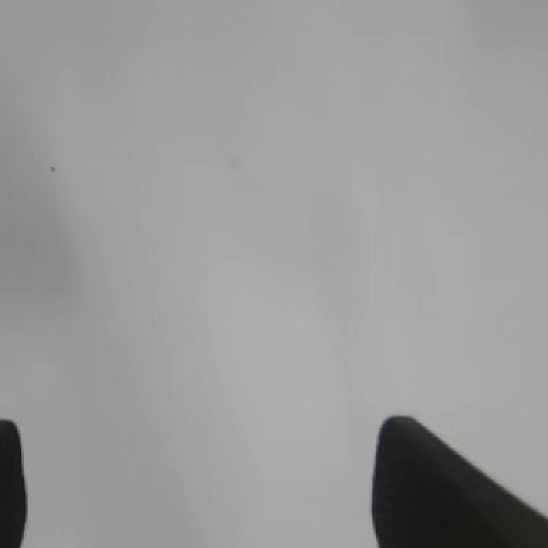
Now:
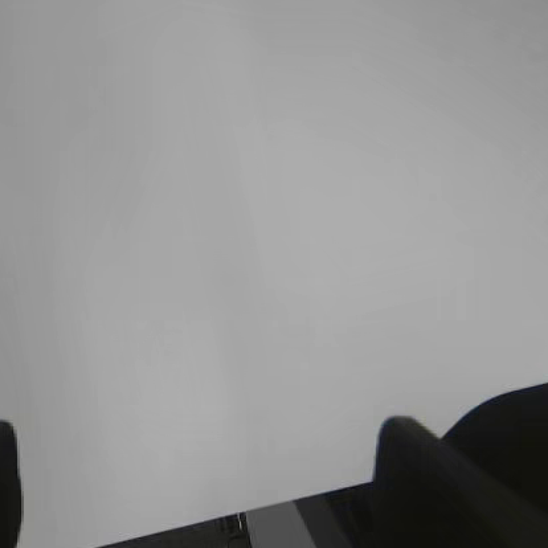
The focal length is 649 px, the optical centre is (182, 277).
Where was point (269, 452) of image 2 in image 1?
out of view
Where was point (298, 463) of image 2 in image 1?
out of view
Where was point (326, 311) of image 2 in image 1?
out of view
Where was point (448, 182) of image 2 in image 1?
out of view
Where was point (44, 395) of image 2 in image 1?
out of view
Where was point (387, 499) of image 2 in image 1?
on the gripper
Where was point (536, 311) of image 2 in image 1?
out of view
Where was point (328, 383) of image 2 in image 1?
out of view
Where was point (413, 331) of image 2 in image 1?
out of view
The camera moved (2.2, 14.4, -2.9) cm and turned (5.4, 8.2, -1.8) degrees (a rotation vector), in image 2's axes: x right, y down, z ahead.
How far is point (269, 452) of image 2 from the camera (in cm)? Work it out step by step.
In image 1: out of view, so can't triangulate
Depth by eye ≈ 28.1 cm
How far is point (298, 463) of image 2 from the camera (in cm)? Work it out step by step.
In image 1: out of view, so can't triangulate
Depth by eye ≈ 28.1 cm
